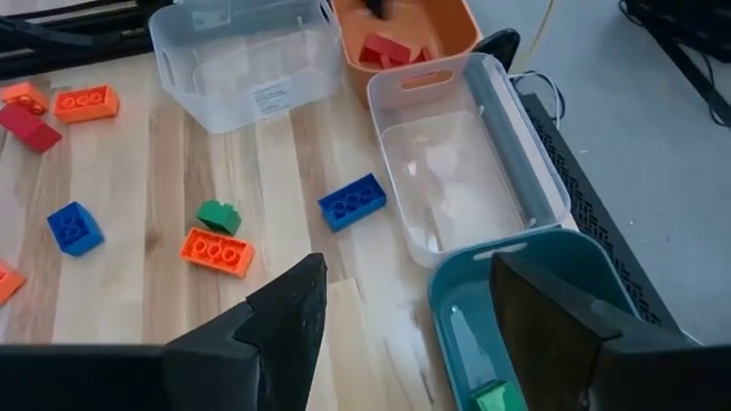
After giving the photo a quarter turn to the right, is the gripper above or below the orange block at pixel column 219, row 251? Below.
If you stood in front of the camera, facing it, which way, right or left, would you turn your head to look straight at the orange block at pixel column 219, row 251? Right.
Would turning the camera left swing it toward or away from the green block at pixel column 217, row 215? Toward.
